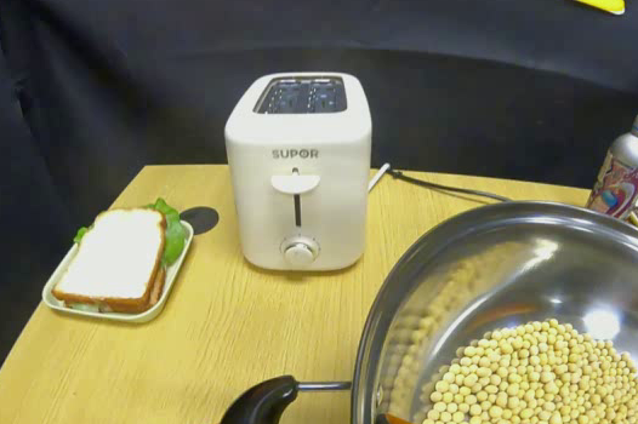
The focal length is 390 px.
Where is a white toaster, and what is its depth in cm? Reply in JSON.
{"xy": [297, 130], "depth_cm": 28.4}
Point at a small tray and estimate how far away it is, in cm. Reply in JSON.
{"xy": [49, 299], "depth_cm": 30.9}
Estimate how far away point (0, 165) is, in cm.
44.0
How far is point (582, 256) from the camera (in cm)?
19.8
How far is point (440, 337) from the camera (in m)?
0.202
